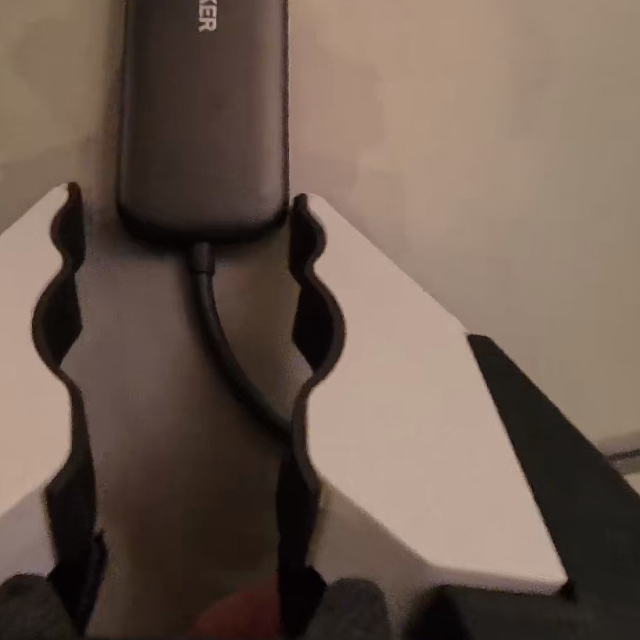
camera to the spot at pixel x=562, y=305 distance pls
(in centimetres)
16.8 centimetres
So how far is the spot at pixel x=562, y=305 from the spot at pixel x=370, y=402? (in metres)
0.097 metres
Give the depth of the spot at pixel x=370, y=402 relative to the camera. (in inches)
3.4 inches
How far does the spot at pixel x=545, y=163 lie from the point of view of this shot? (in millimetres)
172 millimetres
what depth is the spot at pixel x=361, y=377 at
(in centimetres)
8.9 centimetres
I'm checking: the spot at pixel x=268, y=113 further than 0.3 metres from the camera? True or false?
False
